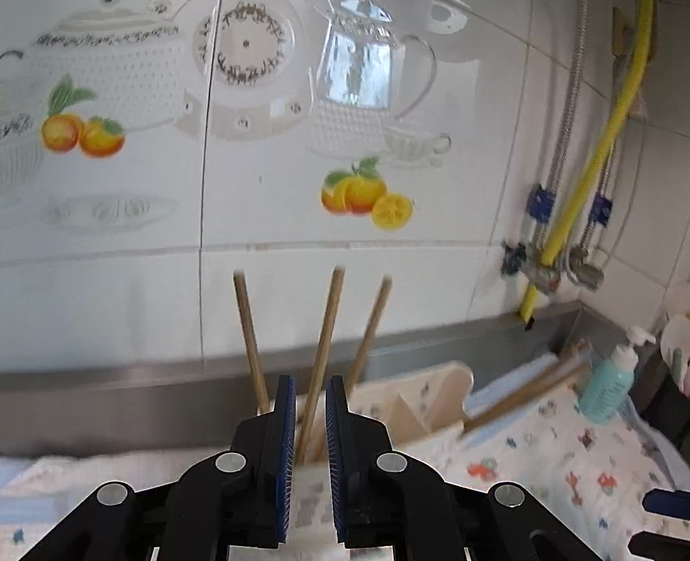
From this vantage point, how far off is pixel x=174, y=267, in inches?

Pixel x=174, y=267 sits about 11.3 inches away.

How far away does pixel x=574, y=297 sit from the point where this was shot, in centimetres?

I'd say 62.7 centimetres.

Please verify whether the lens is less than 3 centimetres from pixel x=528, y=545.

no

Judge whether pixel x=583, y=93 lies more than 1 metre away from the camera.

no

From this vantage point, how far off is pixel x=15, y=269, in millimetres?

About 220 millimetres from the camera.

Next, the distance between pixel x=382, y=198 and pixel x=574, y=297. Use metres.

It's about 0.493 metres.

